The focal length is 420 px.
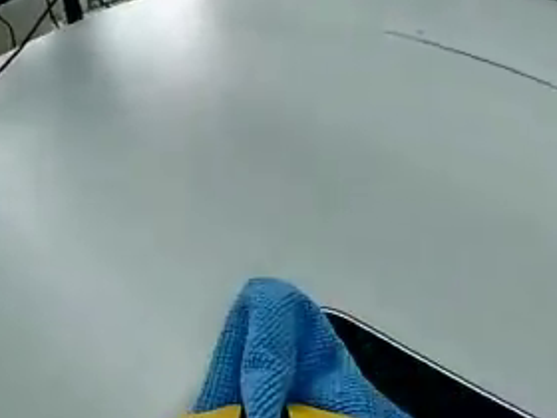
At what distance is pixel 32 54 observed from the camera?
46.0cm

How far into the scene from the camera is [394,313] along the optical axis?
0.16 m

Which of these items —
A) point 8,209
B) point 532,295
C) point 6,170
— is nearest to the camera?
point 532,295

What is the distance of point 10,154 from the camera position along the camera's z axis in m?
0.27

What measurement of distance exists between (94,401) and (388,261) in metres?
0.13

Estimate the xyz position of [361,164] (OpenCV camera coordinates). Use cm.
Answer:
(4.7, -2.5, 23.3)

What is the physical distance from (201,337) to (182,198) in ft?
0.28

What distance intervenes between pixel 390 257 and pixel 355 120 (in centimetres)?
12.0

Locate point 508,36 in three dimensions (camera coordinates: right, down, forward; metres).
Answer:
(0.293, -0.216, 0.438)

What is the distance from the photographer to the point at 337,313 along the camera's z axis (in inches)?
6.08

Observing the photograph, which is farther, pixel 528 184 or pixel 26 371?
pixel 528 184

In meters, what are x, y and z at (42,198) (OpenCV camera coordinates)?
(-0.140, -0.007, 0.222)

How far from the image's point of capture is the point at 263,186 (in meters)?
0.22

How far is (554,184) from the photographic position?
8.52 inches

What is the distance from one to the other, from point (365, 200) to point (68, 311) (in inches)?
5.93

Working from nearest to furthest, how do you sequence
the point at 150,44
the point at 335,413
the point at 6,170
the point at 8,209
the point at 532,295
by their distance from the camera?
the point at 335,413, the point at 532,295, the point at 8,209, the point at 6,170, the point at 150,44

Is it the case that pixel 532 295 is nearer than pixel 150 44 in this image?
Yes

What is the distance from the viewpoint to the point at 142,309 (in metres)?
0.16

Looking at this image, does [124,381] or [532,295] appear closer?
[124,381]

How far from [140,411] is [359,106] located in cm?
23.7

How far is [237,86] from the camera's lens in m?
0.32

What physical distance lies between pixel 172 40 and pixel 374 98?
248 mm

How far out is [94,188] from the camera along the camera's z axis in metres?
0.23
